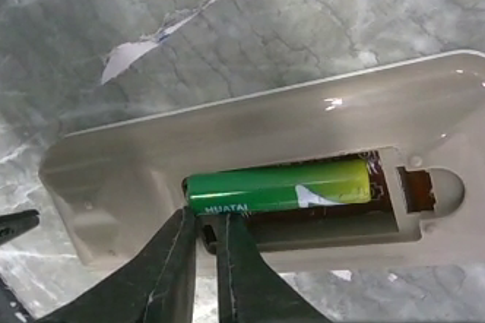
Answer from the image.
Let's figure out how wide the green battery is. 1.0 centimeters
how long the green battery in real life 4.4 centimeters
